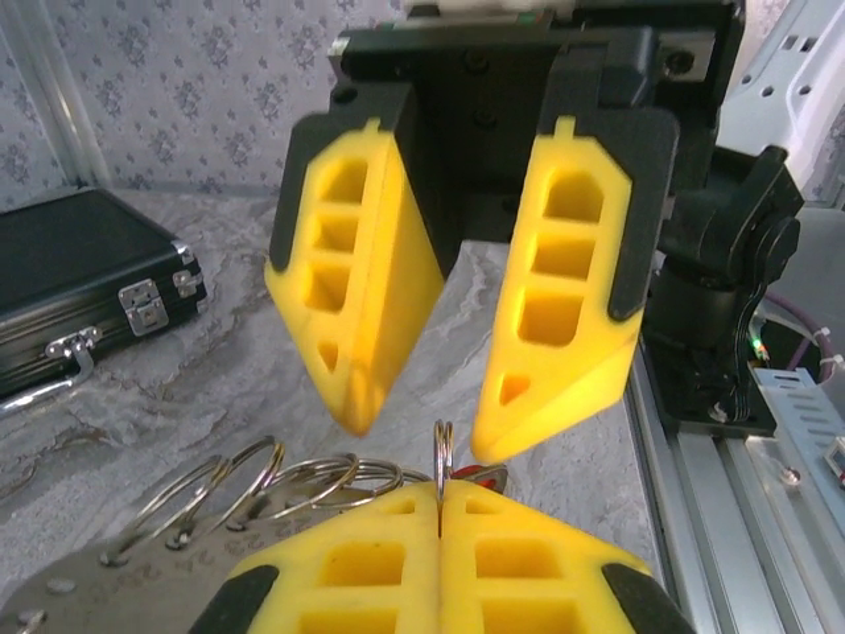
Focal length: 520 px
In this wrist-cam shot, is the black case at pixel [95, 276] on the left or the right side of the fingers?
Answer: left
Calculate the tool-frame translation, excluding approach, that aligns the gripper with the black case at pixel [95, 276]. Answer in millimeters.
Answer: 243 millimetres to the left / 60 millimetres down
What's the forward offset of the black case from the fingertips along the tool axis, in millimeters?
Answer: 273 millimetres
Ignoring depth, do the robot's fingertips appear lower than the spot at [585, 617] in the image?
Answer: no
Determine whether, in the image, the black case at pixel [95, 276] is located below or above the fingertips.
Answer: above
